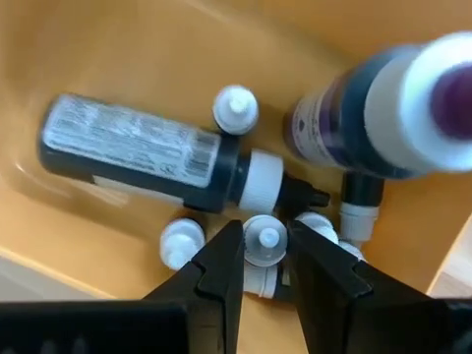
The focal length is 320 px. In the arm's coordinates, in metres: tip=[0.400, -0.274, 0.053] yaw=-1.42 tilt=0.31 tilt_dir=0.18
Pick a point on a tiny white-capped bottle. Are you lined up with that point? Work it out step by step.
Tiny white-capped bottle: pixel (264, 236)
Where the gripper would land: (268, 231)
Error right in the image ≈ -0.002 m
Error up in the image ≈ 0.000 m
Image right, in the arm's axes = (cos(yaw), sin(yaw)) = (cos(-1.42), sin(-1.42)) = (0.150, -0.989)
Image up, in the arm's axes = (-sin(yaw), cos(yaw)) = (0.989, 0.150)
Move = error right · image right + error up · image up = -0.002 · (0.150, -0.989) + 0.000 · (0.989, 0.150) = (0.000, 0.002) m
New position = tip + move = (0.400, -0.274) + (0.000, 0.002) = (0.400, -0.272) m
Length of the move = √(0.000² + 0.002²) = 0.002 m
Lined up (within 0.02 m)? 0.002 < 0.02, so yes
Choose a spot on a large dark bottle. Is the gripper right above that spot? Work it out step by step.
Large dark bottle: pixel (144, 152)
Where the gripper would land: (268, 231)
Error right in the image ≈ -0.045 m
Error up in the image ≈ 0.027 m
Image right, in the arm's axes = (cos(yaw), sin(yaw)) = (cos(-1.42), sin(-1.42)) = (0.150, -0.989)
Image up, in the arm's axes = (-sin(yaw), cos(yaw)) = (0.989, 0.150)
Move = error right · image right + error up · image up = -0.045 · (0.150, -0.989) + 0.027 · (0.989, 0.150) = (0.020, 0.049) m
New position = tip + move = (0.400, -0.274) + (0.020, 0.049) = (0.420, -0.225) m
Length of the move = √(0.020² + 0.049²) = 0.053 m
Lined up (within 0.02 m)? 0.053 ≥ 0.02, so no
